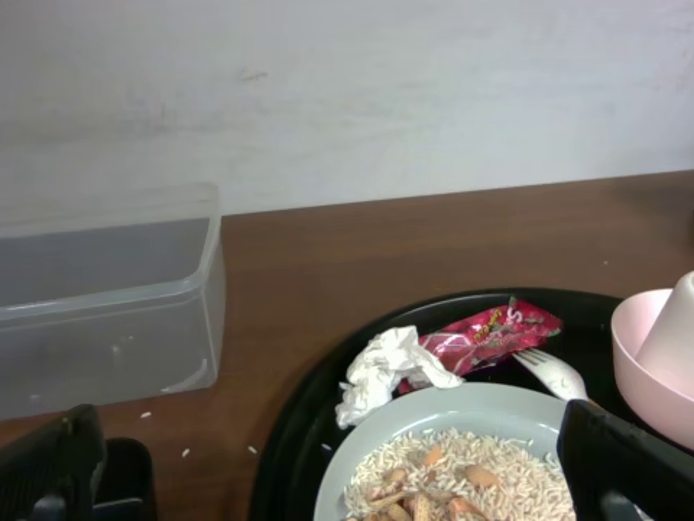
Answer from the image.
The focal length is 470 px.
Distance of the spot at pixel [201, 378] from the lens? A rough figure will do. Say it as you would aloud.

three hundred thirty-three millimetres

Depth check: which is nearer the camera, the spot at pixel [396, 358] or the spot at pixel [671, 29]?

the spot at pixel [396, 358]

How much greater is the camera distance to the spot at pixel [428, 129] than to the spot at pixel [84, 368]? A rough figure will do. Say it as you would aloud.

two hundred ninety-one millimetres

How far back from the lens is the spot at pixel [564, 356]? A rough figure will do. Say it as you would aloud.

three hundred forty-five millimetres

